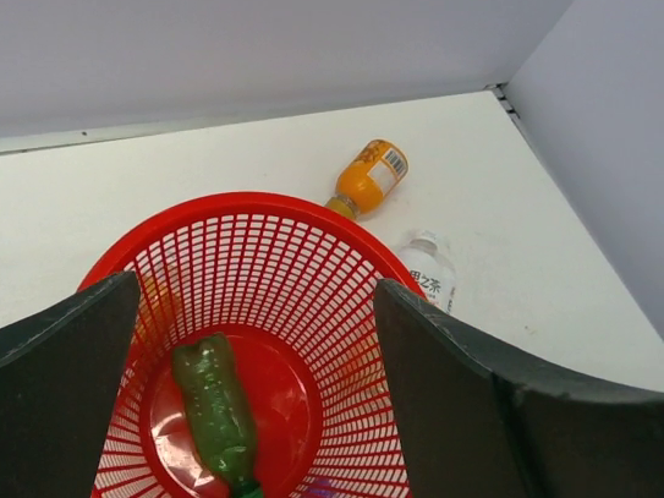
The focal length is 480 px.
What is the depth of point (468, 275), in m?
0.62
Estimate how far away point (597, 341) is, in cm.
60.2
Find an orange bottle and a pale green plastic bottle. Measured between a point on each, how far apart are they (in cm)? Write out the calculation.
Orange bottle: at (379, 168), depth ≈ 58.7 cm
Pale green plastic bottle: at (221, 425), depth ≈ 41.1 cm
Gap in the image plane ≈ 29.9 cm
Depth gap = 58.7 - 41.1 = 17.6 cm
Total distance = √(gap in the image plane² + depth gap²) = √(29.9² + 17.6²) = 34.7 cm
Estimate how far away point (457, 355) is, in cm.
8.5
